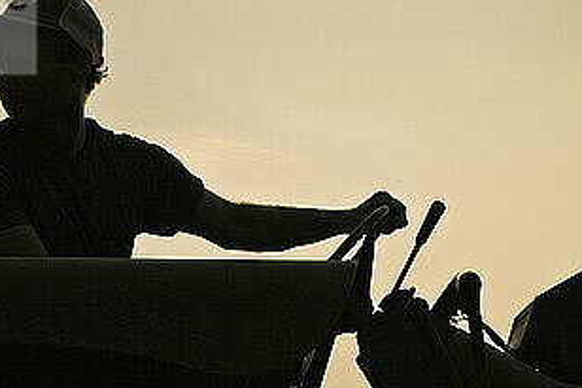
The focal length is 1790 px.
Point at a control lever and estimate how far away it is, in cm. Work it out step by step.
Location: (422, 239)
Edges: (392, 294), (441, 201)
Size in the image = sqrt((441 - 392)**2 + (294 - 201)**2) = 105 px
Physical size ~ 19.3 cm
Distance from the camera = focal length * physical size / size in the image = 1790 * 19.3 / 105 = 329.0 cm
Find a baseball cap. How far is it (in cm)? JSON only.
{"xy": [40, 16], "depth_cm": 323.3}
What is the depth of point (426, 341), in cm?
334.5
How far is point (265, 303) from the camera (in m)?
2.371
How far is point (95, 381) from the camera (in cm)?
244.8
